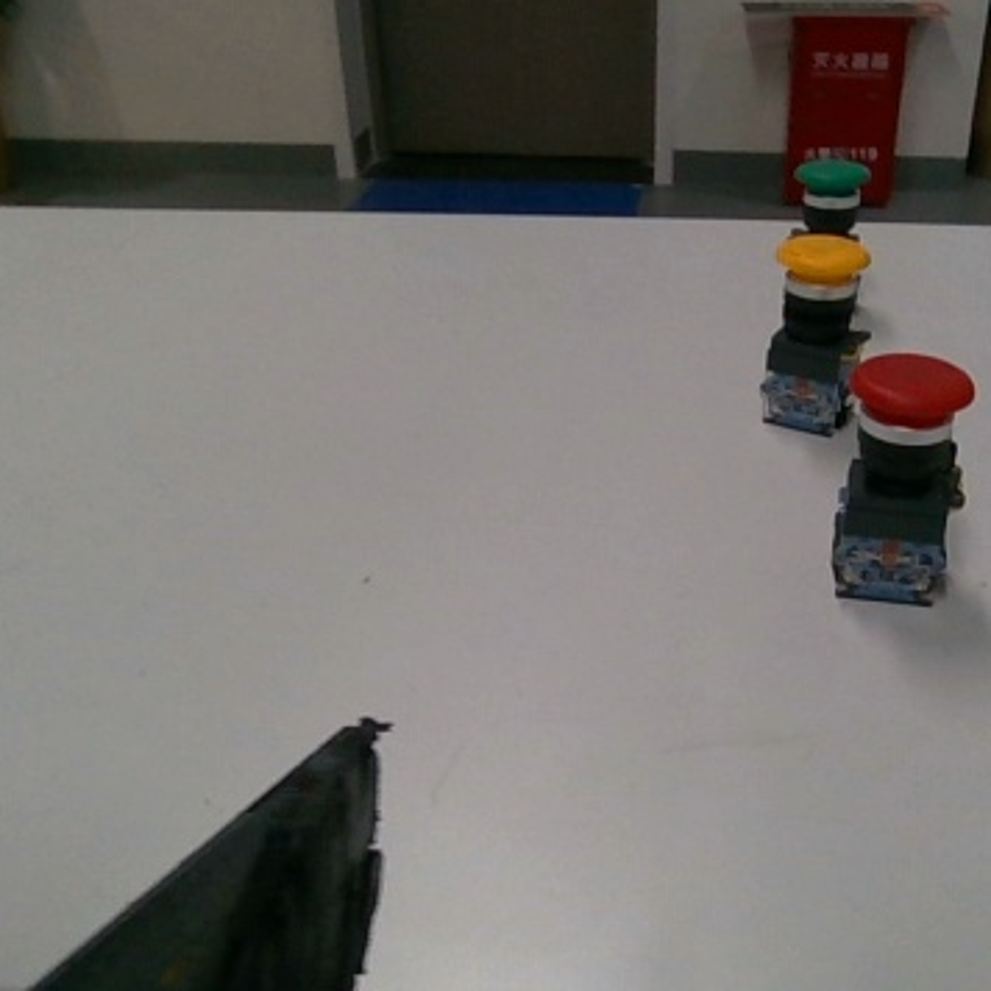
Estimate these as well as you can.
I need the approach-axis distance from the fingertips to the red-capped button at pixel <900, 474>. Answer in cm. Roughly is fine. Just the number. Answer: 22
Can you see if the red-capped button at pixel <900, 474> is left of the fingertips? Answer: No.
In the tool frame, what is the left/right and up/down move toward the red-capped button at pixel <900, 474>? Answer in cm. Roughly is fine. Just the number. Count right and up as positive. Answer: [7, -9]
